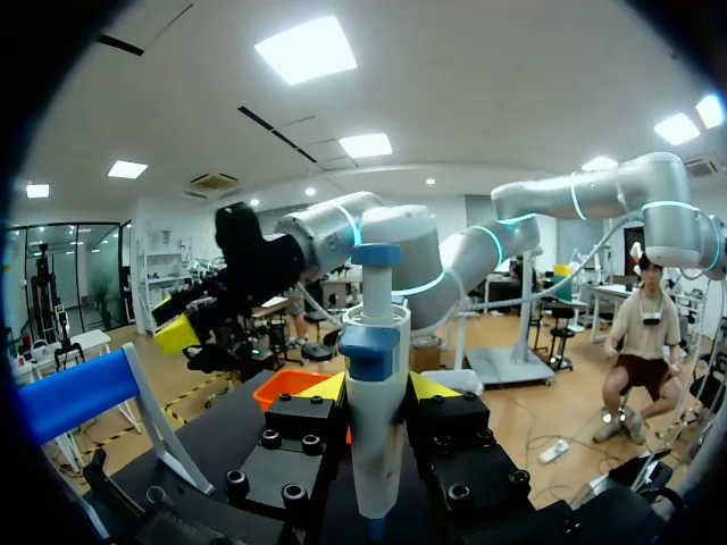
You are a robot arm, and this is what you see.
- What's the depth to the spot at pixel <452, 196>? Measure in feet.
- The distance between the lens and the spot at pixel <452, 196> is 16.2 feet.
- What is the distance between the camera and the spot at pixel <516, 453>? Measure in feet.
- The distance from the camera to the spot at pixel <516, 453> is 3.3 feet.
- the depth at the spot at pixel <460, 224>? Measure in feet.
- Relative to the camera, the spot at pixel <460, 224> sits at a depth of 16.4 feet.
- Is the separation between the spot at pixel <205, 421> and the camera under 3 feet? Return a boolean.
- true
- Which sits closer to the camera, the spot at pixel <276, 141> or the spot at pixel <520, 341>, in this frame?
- For the spot at pixel <276, 141> versus the spot at pixel <520, 341>, closer to the camera is the spot at pixel <520, 341>.
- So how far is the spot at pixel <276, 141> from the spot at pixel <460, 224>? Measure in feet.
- The spot at pixel <276, 141> and the spot at pixel <460, 224> are 13.3 feet apart.
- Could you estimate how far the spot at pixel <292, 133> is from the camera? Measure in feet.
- In this image, the depth of the spot at pixel <292, 133> is roughly 7.5 feet.
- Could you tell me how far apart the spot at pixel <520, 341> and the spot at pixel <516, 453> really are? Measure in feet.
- The vector from the spot at pixel <520, 341> to the spot at pixel <516, 453> has a length of 4.1 feet.
